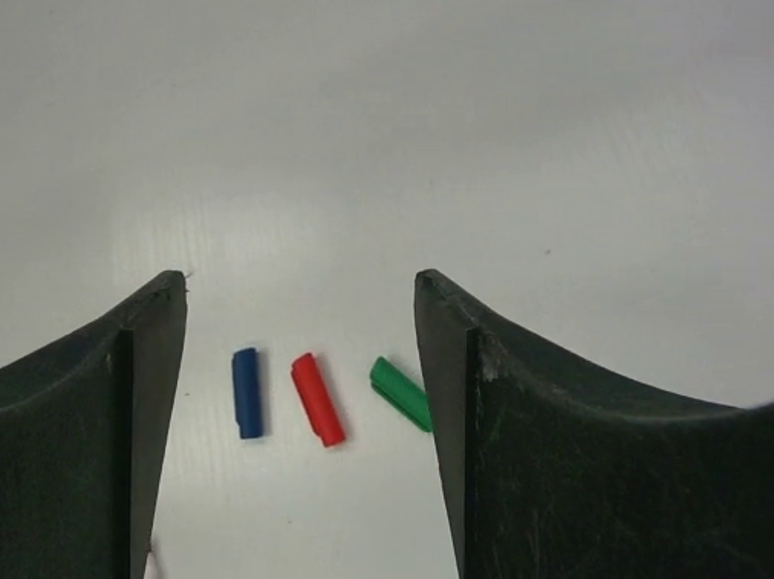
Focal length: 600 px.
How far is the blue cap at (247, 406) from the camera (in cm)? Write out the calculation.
True size ≈ 4.0 cm
Edge pixels: (244, 351), (250, 438)
Apparent size = √((250 − 244)² + (438 − 351)²) = 87 px
Distance from the camera = focal length × true size / apparent size = 600 × 4.0 / 87 = 27.6 cm
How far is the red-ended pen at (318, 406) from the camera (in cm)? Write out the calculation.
True size ≈ 4.2 cm
Edge pixels: (299, 358), (334, 446)
Apparent size = √((334 − 299)² + (446 − 358)²) = 95 px
Distance from the camera = focal length × true size / apparent size = 600 × 4.2 / 95 = 26.5 cm
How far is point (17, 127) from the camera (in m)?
0.395
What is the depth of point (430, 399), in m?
0.130
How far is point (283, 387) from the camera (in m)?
0.288
